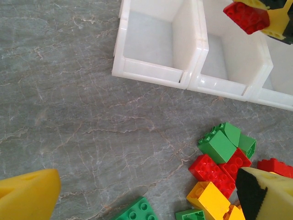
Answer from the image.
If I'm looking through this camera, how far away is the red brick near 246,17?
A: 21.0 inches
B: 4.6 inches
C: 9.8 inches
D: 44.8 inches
C
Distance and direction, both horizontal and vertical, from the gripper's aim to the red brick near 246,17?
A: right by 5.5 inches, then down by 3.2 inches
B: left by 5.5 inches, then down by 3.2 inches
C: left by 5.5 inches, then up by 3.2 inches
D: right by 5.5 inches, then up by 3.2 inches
D
